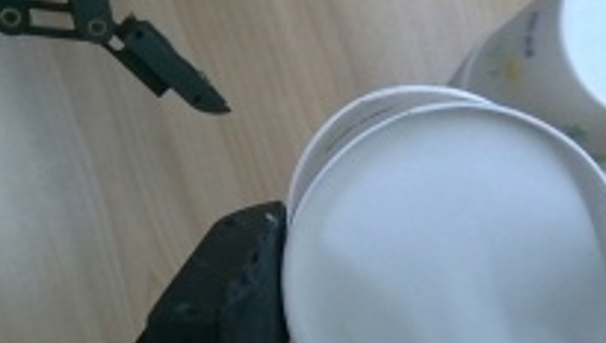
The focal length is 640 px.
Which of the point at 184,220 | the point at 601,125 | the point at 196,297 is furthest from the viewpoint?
the point at 184,220

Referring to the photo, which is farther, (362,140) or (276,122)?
(276,122)

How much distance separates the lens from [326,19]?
13.70 inches

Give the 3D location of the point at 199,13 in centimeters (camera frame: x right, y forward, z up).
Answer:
(-5.2, 35.2, 8.2)

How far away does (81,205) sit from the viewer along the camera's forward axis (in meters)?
0.342

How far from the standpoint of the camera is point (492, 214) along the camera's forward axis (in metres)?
0.088

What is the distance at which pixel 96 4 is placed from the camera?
7.86 inches

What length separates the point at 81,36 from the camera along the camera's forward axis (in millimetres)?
202

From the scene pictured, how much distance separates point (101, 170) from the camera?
0.344 metres

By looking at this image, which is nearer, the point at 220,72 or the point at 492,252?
the point at 492,252

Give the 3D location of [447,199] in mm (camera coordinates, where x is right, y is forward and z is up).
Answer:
(21, 89, -4)

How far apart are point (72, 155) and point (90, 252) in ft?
0.165

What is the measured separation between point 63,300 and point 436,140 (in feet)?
0.952

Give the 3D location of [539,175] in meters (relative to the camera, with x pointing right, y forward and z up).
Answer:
(0.034, 0.088, -0.001)

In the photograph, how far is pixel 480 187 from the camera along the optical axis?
0.290 ft

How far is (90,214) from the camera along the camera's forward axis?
0.341 m

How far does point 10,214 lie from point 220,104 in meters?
0.172

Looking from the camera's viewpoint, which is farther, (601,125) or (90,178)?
(90,178)

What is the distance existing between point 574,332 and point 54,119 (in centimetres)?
31.2

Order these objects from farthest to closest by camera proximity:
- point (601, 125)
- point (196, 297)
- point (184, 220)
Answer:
1. point (184, 220)
2. point (601, 125)
3. point (196, 297)

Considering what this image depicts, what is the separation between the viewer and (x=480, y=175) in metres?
0.088

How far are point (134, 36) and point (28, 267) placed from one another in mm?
180

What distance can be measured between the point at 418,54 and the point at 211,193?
131 mm
